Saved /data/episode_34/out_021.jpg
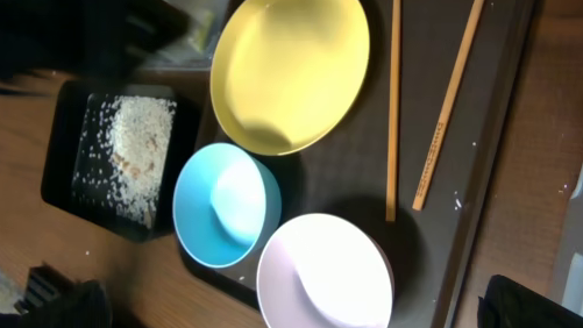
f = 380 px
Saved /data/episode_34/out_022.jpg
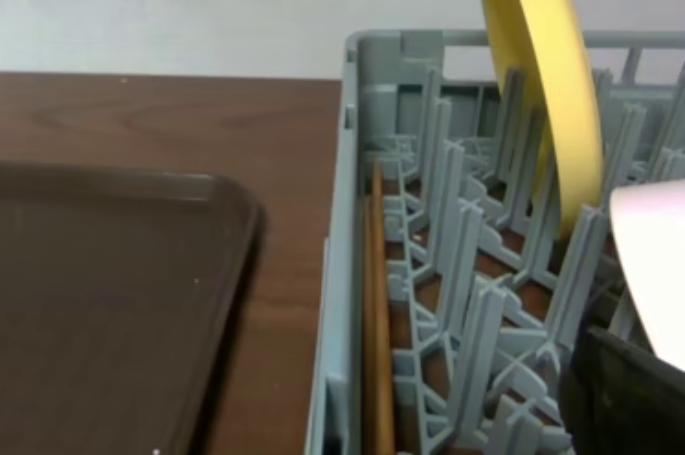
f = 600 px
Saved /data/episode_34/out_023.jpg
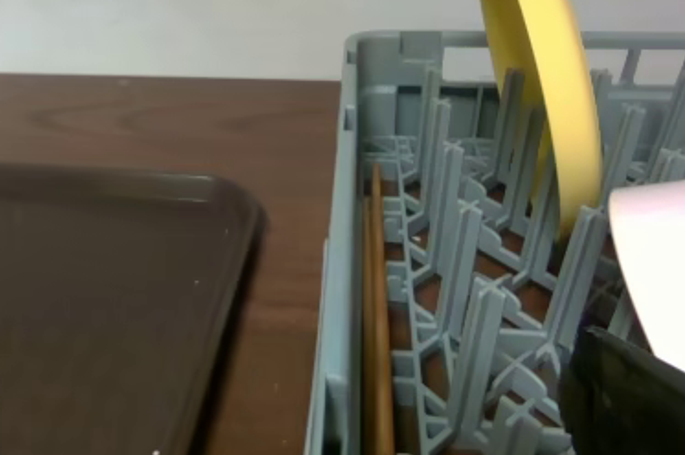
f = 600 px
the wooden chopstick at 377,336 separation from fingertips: 20.8 centimetres
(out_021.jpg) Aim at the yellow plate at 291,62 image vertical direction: up
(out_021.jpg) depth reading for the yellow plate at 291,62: 38.5 centimetres
